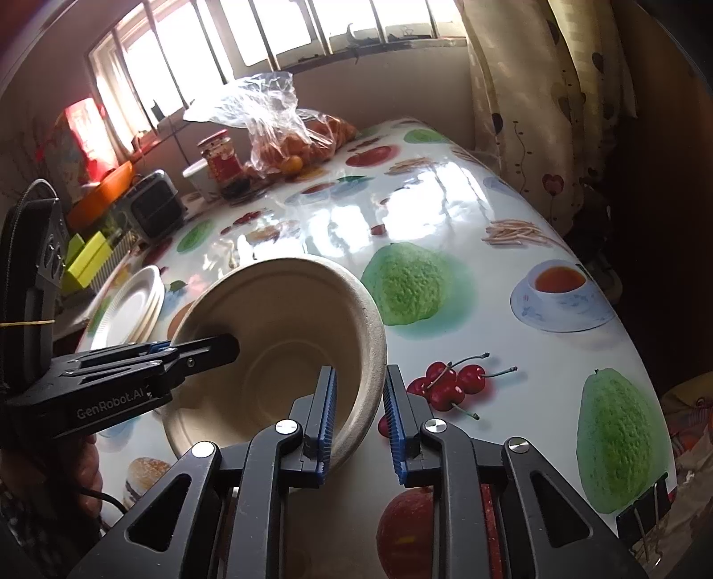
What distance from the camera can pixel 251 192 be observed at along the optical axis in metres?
0.46

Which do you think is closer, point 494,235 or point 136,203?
point 494,235

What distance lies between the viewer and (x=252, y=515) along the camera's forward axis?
1.70 inches

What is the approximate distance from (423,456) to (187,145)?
89.9cm

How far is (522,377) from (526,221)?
0.16m

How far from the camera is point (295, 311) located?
16.1 cm

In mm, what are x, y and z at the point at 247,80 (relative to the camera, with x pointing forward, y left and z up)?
(393, 223, 457)

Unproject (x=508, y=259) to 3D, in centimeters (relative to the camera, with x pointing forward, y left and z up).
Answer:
(19.4, -12.2, 3.4)

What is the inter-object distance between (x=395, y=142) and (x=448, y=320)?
0.39 meters

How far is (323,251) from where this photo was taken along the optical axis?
0.883 feet

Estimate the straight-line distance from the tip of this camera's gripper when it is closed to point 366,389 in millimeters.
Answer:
29

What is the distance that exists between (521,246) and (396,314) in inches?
4.85

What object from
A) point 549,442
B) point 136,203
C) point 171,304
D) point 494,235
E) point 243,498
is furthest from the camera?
point 136,203

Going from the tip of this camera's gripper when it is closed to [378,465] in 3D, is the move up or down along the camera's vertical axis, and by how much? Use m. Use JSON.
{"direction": "down", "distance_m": 0.053}

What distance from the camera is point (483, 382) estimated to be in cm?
14.4

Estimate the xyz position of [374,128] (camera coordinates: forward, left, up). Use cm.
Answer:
(53.8, -4.3, 39.9)

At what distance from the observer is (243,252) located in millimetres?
314

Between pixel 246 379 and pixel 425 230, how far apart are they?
200 mm

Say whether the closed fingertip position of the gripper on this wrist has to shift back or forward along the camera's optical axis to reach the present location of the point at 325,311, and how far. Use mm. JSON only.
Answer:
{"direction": "forward", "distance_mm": 19}

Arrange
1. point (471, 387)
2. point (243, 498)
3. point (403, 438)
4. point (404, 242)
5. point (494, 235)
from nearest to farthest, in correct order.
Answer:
1. point (243, 498)
2. point (403, 438)
3. point (471, 387)
4. point (494, 235)
5. point (404, 242)

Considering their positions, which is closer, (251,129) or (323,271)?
(323,271)

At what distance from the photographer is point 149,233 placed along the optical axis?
1.429 feet

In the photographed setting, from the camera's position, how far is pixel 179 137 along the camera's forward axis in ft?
1.89

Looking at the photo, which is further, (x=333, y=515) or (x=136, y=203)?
(x=136, y=203)

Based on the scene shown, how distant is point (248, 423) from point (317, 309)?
0.09m

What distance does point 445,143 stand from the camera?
1.242 feet

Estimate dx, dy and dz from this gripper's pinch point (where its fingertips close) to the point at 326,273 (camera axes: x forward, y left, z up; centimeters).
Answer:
(0.9, 1.6, 5.1)
